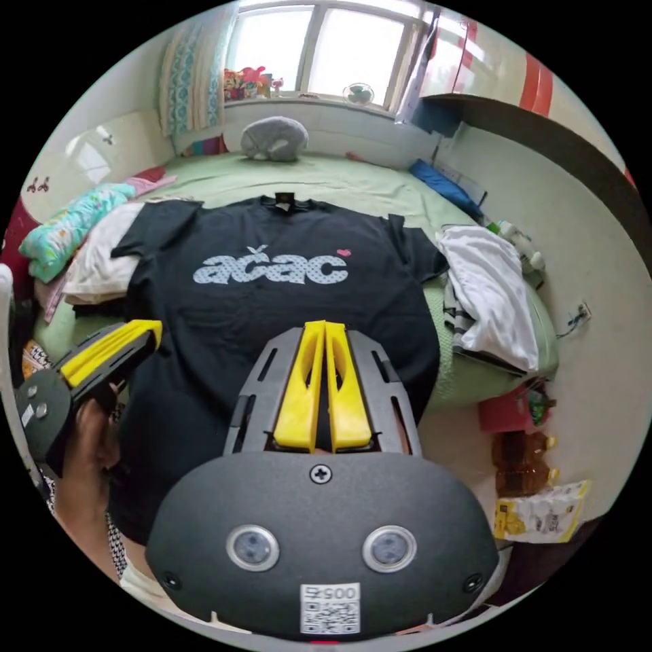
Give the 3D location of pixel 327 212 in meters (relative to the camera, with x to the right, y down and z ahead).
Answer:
(-0.001, -0.301, 0.432)

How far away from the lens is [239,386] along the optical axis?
213 mm

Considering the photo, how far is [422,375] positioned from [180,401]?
32.9 centimetres

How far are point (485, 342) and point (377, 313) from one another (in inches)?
6.87

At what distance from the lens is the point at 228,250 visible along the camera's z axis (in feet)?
1.066

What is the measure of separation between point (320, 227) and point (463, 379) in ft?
1.372

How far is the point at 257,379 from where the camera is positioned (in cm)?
7.8

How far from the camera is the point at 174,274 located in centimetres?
27.2

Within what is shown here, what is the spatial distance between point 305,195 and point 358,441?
2.009 ft

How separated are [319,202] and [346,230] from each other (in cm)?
14.3

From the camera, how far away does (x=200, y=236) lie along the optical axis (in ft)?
1.098

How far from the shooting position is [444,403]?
0.277 m

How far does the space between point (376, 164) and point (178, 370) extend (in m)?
1.584

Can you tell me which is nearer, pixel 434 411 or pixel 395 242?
pixel 434 411

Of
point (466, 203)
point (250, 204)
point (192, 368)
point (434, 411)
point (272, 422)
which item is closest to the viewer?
point (272, 422)

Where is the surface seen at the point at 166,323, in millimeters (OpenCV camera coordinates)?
(-249, -10, 228)

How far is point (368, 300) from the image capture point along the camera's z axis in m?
0.293

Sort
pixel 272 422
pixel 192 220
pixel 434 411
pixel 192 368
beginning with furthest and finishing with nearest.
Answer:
pixel 192 220 > pixel 434 411 > pixel 192 368 > pixel 272 422

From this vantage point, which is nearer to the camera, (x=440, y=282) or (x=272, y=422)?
(x=272, y=422)

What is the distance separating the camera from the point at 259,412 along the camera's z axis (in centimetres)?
6.5

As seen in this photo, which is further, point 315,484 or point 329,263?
point 329,263

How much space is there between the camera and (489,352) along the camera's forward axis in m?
0.260

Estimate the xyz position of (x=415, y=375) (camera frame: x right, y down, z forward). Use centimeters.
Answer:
(12.4, 6.3, 24.6)
